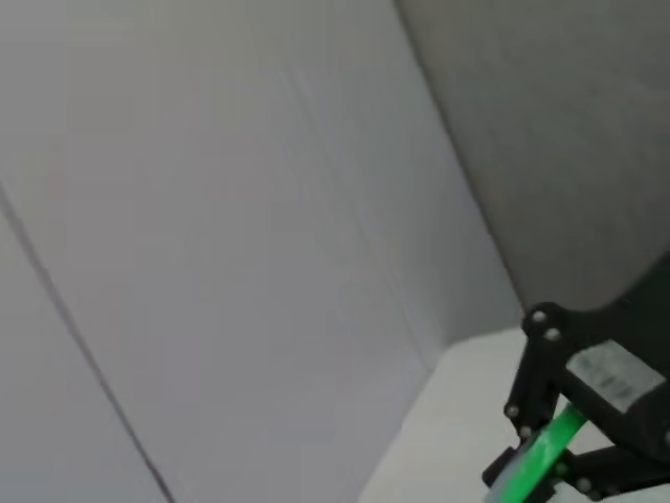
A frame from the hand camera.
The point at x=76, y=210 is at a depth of 16.8in.
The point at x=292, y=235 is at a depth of 23.6in.
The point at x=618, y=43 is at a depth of 31.9in.
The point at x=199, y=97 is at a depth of 21.3in.
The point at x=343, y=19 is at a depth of 30.4in.
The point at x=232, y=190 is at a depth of 21.6in.
